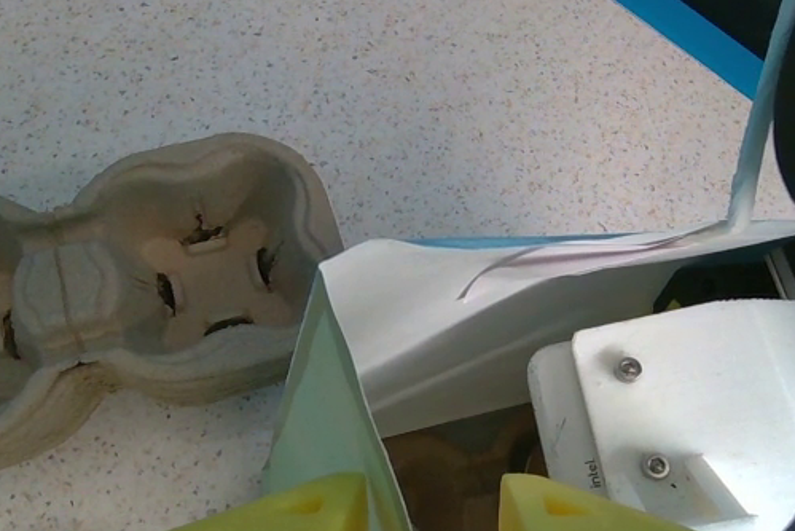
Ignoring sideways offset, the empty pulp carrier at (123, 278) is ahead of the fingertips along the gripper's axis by 6 inches.
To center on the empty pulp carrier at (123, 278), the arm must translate left.
